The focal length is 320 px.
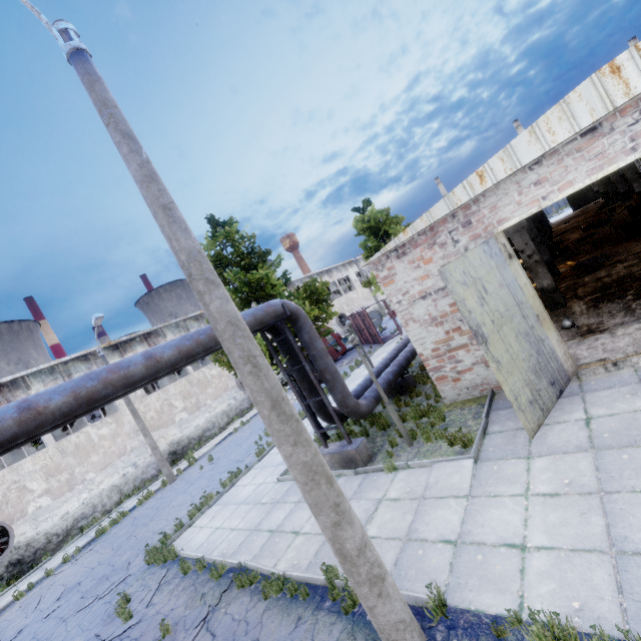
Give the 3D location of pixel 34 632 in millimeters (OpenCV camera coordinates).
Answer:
(-8943, 9757, 10023)

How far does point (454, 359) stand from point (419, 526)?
4875 mm

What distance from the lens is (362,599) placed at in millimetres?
3893

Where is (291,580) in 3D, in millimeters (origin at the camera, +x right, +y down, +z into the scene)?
(-533, 4850, 5980)

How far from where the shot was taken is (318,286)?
484 inches

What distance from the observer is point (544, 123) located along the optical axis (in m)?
6.59

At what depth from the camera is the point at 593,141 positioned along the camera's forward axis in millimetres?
6457

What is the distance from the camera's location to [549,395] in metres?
6.97

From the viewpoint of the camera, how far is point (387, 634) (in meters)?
3.87

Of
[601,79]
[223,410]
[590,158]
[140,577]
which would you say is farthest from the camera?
[223,410]

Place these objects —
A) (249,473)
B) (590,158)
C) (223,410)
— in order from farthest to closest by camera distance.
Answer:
1. (223,410)
2. (249,473)
3. (590,158)

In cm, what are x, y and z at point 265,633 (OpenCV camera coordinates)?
(-93, 535, 548)

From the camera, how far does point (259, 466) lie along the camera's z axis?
13602 millimetres

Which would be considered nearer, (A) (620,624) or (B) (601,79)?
(A) (620,624)

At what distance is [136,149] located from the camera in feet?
12.9

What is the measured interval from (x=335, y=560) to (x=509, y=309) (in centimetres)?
630

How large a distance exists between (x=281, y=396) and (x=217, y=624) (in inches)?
225

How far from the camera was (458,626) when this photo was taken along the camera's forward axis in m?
4.06

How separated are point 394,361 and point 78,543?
63.5 ft

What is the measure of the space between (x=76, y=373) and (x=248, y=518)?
18.4 meters

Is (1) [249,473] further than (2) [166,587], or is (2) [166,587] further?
(1) [249,473]

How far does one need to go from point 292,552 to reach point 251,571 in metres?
1.08

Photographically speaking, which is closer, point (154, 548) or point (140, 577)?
point (140, 577)
